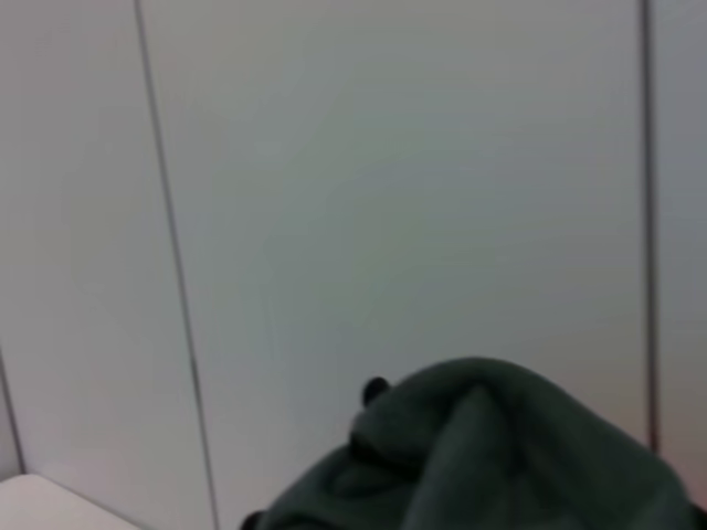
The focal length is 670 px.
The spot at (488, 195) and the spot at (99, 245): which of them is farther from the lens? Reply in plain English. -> Between the spot at (488, 195) and the spot at (99, 245), the greater distance from the camera belongs to the spot at (99, 245).
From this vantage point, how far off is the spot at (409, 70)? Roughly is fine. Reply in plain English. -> The depth of the spot at (409, 70) is 39 centimetres.
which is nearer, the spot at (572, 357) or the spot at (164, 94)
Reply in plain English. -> Depth-wise, of the spot at (572, 357) and the spot at (164, 94), the nearer is the spot at (572, 357).
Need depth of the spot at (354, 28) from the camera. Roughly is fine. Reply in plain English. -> The spot at (354, 28) is at a depth of 41 centimetres.
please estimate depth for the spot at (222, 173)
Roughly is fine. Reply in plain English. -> In this image, the depth of the spot at (222, 173) is roughly 51 centimetres.
